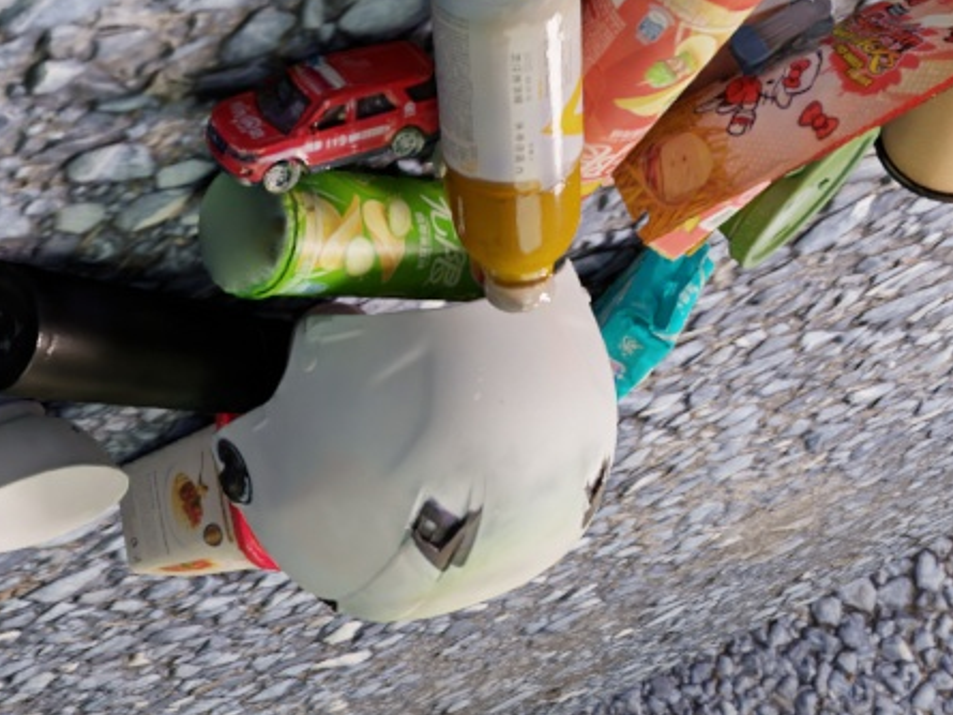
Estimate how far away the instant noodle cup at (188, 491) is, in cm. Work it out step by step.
Edge pixels: (128, 567), (276, 567)
Real size parallel to the image plane ≈ 10.1 cm
Size in pixels = 276 - 128 = 148 px
Focal length ≈ 1970 px
Distance from the camera = focal length · real size / size in pixels = 1970 · 10.1 / 148 = 134.4 cm
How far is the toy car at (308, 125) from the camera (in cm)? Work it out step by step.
Edge pixels: (206, 142), (435, 88)
Real size parallel to the image plane ≈ 11.2 cm
Size in pixels = √((435 - 206)² + (142 - 88)²) = 235 px
Distance from the camera = focal length · real size / size in pixels = 1970 · 11.2 / 235 = 93.9 cm
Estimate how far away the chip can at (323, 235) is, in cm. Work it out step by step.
Edge pixels: (198, 234), (456, 235)
Real size parallel to the image plane ≈ 14.1 cm
Size in pixels = √((456 - 198)² + (235 - 234)²) = 258 px
Distance from the camera = focal length · real size / size in pixels = 1970 · 14.1 / 258 = 107.7 cm
